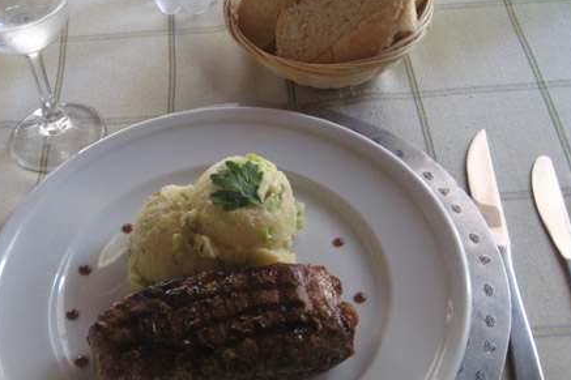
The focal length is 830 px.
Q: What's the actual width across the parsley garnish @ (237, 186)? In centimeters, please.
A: 3.4
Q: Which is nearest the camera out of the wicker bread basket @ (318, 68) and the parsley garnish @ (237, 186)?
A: parsley garnish
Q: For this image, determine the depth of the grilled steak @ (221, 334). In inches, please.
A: 17.6
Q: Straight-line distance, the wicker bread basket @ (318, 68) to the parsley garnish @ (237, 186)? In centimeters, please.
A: 12.6
